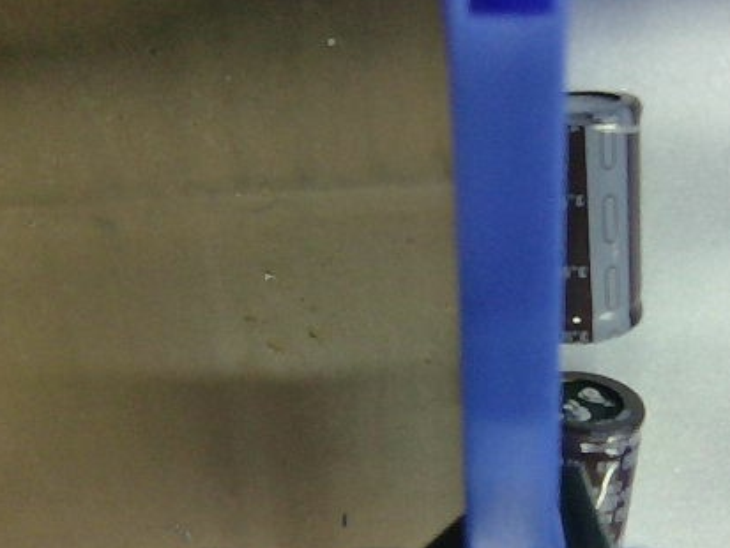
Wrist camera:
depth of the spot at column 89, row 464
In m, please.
0.290 m

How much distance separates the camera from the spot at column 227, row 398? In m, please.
0.281 m

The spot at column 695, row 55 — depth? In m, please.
0.220 m

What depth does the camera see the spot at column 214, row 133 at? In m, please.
0.242 m

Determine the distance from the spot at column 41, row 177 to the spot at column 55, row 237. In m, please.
0.019 m

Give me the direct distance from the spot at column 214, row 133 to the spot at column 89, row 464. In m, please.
0.126 m

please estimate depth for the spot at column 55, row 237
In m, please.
0.256 m

